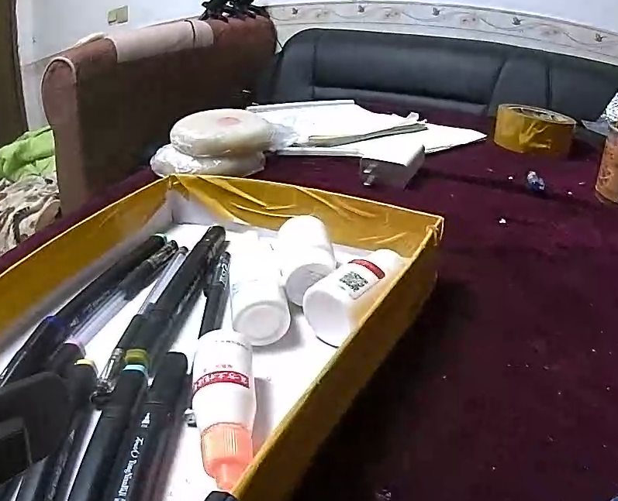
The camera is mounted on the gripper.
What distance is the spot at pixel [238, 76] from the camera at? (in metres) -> Looks like 1.727 meters.
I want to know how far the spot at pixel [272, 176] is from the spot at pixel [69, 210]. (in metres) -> I get 1.176 meters.
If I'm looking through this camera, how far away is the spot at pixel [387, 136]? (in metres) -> Around 0.587 meters.
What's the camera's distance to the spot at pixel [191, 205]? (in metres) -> 0.372 meters, roughly.
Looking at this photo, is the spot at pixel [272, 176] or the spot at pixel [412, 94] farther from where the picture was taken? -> It's the spot at pixel [412, 94].
